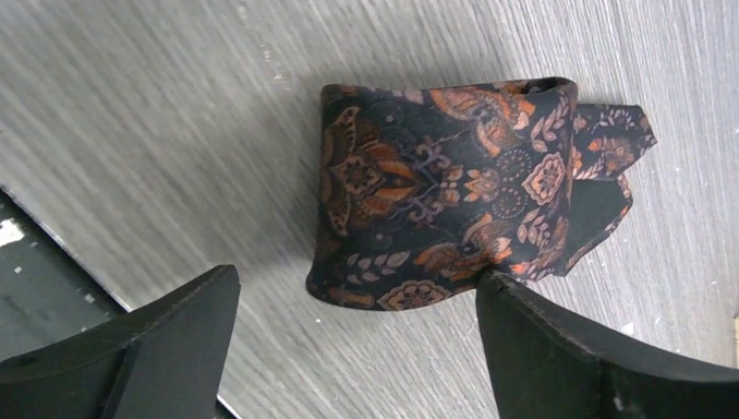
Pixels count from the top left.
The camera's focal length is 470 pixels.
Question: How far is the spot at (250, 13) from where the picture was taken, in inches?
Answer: about 6in

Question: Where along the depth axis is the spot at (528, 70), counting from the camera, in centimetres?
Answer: about 20cm

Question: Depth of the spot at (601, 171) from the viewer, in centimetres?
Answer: about 22cm

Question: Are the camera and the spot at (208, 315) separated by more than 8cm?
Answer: yep

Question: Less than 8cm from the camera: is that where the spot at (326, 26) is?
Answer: nope

